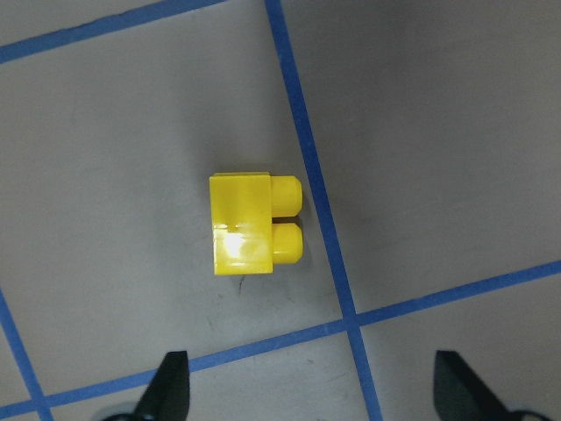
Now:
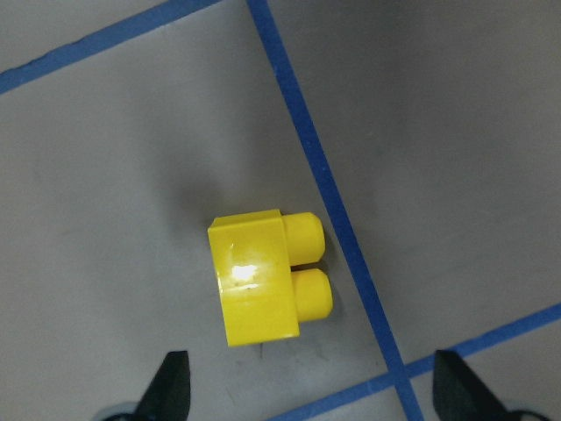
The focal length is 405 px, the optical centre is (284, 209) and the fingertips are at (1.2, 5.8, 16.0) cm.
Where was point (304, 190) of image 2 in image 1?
[291, 158]
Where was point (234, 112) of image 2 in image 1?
[243, 88]
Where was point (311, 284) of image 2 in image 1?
[287, 235]
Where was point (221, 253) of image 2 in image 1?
[218, 199]
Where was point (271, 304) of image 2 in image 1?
[252, 245]
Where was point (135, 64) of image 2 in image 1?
[167, 38]
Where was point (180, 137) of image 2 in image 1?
[196, 102]
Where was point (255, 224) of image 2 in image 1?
[248, 179]
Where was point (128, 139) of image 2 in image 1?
[154, 98]
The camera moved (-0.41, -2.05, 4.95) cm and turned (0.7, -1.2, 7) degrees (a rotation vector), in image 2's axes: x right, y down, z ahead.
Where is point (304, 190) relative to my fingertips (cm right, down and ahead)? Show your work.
Match in image 1: (291, 158)
Lens distortion: small
Corrected for the turn = (291, 158) rotated by (-0.7, 1.2, -7) degrees = (293, 162)
Shift in y = 162 - 190 = -28 px
Pixels from centre = 162 - 209 = -47 px
Depth = (focal length * move down - pixels from centre * move ahead) / shift = (405 * (-2.05) - (-47) * 4.95) / (-28) = (-830.25 - (-232.65)) / (-28) = -597.6 / (-28) = 21.3 cm
Right of the camera = (x - centre x) * depth / focal length = (304 - 284) * 21.3 / 405 = 1.1 cm
Down from the camera = (y - centre y) * depth / focal length = (190 - 209) * 21.3 / 405 = -1.0 cm
Offset = (right, down, depth) - fingertips = (1.1, -1.0, 21.3) - (1.2, 5.8, 16.0) = (-0.1, -6.8, 5.3) cm
Between the fingers? no
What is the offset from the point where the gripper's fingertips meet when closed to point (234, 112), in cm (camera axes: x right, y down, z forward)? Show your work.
Match in image 1: (243, 88)
Lens distortion: small
Corrected for the turn = (243, 88) rotated by (-0.7, 1.2, -7) degrees = (238, 99)
Shift in y = 99 - 112 = -13 px
Pixels from centre = 99 - 209 = -110 px
Depth = (focal length * move down - pixels from centre * move ahead) / shift = (405 * (-2.05) - (-110) * 4.95) / (-13) = (-830.25 - (-544.5)) / (-13) = -285.75 / (-13) = 22.0 cm
Right of the camera = (x - centre x) * depth / focal length = (234 - 284) * 22.0 / 405 = -2.7 cm
Down from the camera = (y - centre y) * depth / focal length = (112 - 209) * 22.0 / 405 = -5.3 cm
Offset = (right, down, depth) - fingertips = (-2.7, -5.3, 22.0) - (1.2, 5.8, 16.0) = (-3.9, -11.1, 6.0) cm
Between the fingers? no
